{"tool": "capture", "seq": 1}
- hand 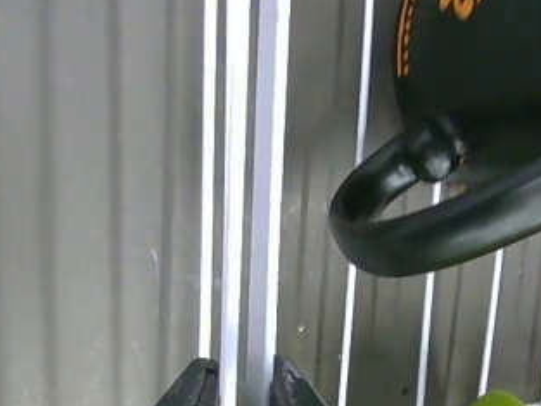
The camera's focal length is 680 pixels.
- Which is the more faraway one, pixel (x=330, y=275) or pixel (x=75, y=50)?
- pixel (x=330, y=275)
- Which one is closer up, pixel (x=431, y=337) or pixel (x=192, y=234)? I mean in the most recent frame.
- pixel (x=192, y=234)
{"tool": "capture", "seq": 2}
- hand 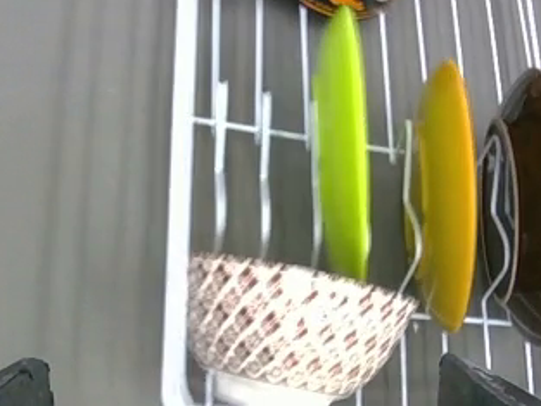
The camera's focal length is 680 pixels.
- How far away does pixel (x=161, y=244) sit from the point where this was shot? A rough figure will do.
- 395 mm
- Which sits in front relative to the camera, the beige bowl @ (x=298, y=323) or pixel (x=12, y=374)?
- pixel (x=12, y=374)
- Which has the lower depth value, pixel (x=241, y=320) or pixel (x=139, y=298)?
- pixel (x=241, y=320)
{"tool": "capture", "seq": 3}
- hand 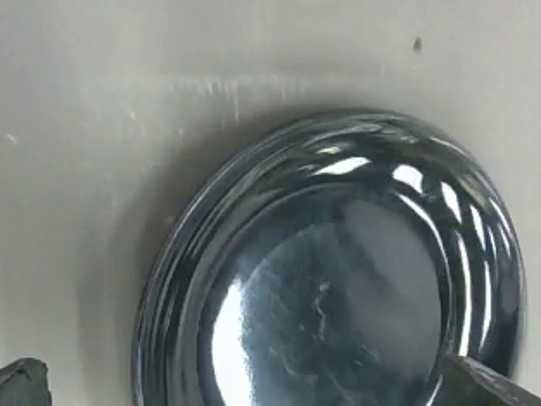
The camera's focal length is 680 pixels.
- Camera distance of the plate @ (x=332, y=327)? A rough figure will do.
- 232 mm
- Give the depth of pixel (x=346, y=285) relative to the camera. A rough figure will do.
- 232 mm
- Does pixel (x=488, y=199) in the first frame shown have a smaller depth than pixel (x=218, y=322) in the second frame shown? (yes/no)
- yes
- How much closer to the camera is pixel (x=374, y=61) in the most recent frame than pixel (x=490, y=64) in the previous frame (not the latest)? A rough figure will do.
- 312 mm
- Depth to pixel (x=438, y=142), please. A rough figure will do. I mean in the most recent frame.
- 228 mm
